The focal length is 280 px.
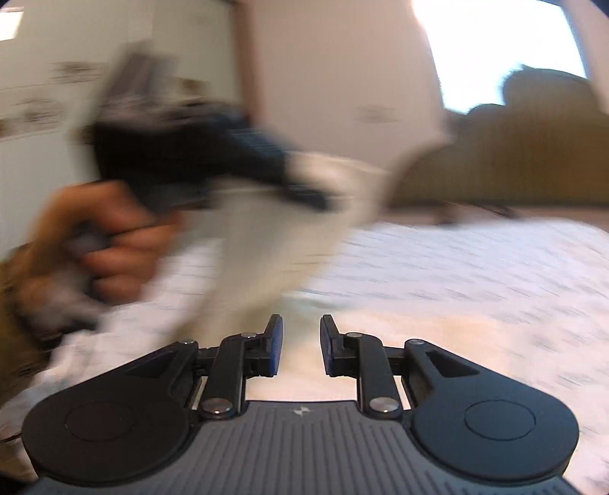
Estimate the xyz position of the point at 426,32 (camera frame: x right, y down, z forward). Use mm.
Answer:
(704, -1278, 1135)

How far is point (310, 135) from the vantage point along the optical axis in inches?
63.00

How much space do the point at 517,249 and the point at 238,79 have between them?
183.4 cm

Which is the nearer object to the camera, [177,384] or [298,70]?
[177,384]

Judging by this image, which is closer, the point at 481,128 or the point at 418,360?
the point at 418,360

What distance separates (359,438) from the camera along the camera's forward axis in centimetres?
4.7

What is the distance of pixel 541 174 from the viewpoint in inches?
41.81

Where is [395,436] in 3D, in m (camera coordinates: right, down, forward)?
(0.018, 0.036, 0.046)

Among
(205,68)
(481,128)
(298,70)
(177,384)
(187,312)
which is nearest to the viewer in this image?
(177,384)

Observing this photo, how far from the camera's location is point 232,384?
0.065 metres

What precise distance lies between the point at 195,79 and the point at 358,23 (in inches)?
39.71

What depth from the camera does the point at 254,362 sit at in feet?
0.293

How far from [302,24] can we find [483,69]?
1.133 metres

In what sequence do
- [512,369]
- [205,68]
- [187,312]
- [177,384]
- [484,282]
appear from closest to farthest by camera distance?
1. [177,384]
2. [512,369]
3. [484,282]
4. [187,312]
5. [205,68]

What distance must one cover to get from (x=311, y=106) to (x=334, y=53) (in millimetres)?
377

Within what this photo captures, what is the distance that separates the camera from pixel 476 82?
1.139 m

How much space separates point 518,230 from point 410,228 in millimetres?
313

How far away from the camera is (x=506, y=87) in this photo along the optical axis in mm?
1005

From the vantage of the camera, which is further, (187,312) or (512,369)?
(187,312)

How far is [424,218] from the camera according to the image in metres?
1.454

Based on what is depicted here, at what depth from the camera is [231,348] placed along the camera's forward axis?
0.086 meters

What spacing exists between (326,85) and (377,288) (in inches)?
58.22

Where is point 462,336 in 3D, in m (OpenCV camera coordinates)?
(0.173, 0.088, 0.268)
